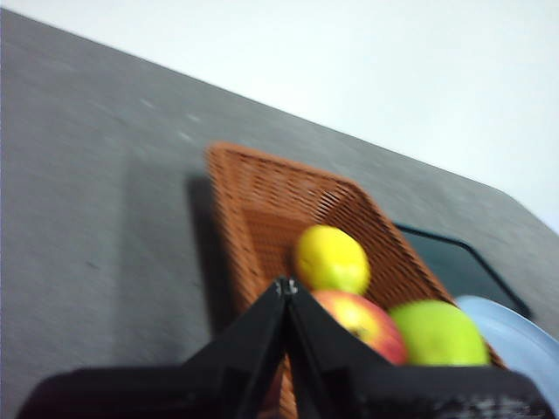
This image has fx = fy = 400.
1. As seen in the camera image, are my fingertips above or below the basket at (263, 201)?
Below.
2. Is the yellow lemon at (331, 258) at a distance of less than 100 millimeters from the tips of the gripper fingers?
No.
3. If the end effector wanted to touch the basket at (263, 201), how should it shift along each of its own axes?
24 millimeters to the left, 65 millimeters down and 278 millimeters forward.
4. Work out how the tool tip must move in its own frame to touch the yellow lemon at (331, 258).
35 millimeters to the right, 71 millimeters down and 159 millimeters forward.
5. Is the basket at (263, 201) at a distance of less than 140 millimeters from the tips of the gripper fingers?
No.
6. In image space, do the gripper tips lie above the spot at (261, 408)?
Yes.
